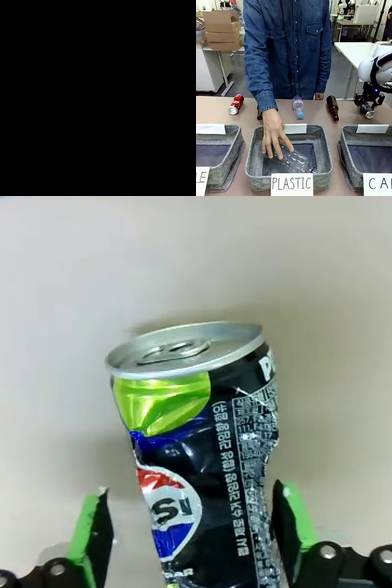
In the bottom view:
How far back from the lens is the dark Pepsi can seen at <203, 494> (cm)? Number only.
12.0
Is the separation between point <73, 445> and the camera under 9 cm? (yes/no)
No
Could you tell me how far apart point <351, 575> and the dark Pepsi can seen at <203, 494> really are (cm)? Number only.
5.2
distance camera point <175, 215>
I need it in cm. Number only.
13.3
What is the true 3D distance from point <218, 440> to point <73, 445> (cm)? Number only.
7.7
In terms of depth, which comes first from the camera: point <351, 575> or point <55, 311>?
point <351, 575>
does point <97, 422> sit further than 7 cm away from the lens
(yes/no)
Yes
